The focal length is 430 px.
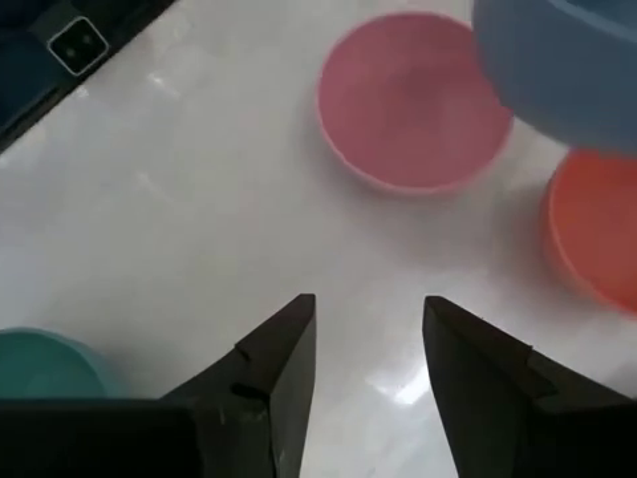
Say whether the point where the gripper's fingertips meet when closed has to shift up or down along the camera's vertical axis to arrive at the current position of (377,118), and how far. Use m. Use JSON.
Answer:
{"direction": "up", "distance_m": 0.126}

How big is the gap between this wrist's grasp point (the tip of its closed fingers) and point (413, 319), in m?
0.276

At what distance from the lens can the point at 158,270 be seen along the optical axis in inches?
14.98

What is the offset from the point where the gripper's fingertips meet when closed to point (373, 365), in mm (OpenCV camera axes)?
(35, 89, 255)

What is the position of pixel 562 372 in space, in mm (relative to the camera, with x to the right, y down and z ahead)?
(38, 21, 66)

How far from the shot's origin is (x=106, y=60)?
426 millimetres

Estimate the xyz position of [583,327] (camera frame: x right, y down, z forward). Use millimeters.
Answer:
(230, 77, 367)

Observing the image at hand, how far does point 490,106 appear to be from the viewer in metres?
0.345

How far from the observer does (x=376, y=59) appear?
37.1cm

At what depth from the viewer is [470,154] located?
1.148ft

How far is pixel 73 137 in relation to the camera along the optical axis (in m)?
0.408

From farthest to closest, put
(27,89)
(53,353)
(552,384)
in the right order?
(27,89) → (53,353) → (552,384)

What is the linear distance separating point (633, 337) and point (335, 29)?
397mm

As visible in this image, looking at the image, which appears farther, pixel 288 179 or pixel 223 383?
pixel 288 179

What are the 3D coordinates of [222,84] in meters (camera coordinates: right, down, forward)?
(-0.093, -0.150, 0.419)

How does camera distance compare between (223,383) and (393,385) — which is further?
(393,385)

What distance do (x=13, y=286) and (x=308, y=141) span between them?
292mm

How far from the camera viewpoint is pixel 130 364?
1.193 ft

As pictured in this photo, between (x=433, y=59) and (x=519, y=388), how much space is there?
1.201 ft

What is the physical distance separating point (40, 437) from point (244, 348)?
0.135 feet

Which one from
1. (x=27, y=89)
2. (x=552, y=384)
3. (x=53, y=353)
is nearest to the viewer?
(x=552, y=384)

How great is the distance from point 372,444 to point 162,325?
7.97 inches

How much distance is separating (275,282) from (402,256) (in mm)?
115

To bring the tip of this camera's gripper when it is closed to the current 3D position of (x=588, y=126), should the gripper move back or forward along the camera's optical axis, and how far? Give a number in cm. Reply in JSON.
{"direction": "forward", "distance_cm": 7.0}

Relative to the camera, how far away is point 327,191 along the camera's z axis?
1.293ft

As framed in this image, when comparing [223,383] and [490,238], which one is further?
[490,238]

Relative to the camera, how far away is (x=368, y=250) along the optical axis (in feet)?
1.257
